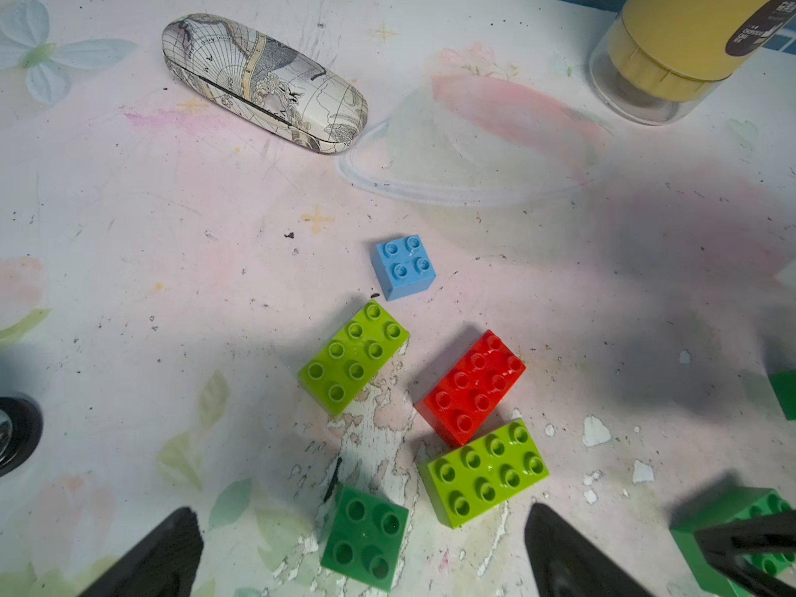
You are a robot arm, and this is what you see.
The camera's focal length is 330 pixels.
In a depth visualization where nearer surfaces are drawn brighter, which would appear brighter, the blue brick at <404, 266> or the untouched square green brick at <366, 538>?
The untouched square green brick
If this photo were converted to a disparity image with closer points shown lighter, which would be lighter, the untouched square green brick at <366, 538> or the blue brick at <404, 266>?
The untouched square green brick
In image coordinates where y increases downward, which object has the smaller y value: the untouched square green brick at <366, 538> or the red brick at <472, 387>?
The red brick
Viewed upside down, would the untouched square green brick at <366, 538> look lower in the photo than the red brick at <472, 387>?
No
